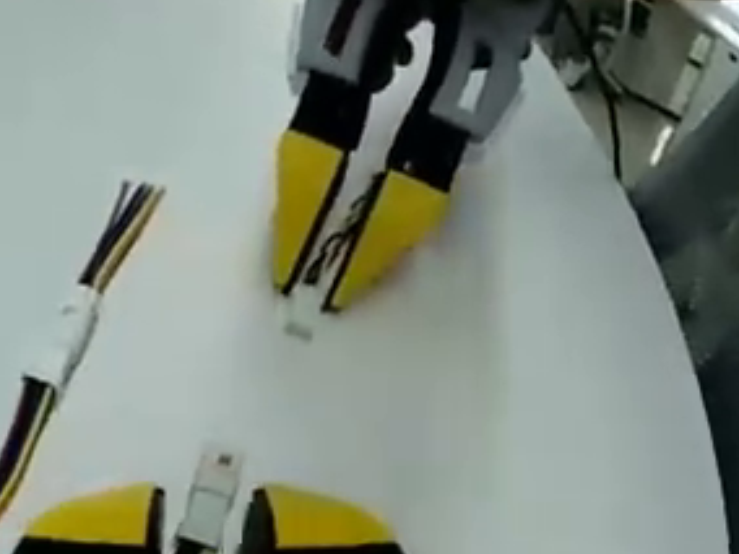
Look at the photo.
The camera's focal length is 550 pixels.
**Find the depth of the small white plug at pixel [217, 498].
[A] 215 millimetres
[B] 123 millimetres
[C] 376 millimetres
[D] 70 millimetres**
[B]

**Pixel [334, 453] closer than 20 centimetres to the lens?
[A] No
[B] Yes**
[B]

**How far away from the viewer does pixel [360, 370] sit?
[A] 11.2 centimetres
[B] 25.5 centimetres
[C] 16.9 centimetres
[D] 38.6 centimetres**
[C]

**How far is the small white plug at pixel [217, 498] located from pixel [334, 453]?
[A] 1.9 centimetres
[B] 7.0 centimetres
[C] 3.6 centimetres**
[C]

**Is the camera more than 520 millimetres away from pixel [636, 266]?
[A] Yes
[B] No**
[B]

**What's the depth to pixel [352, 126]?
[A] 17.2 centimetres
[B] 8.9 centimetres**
[A]

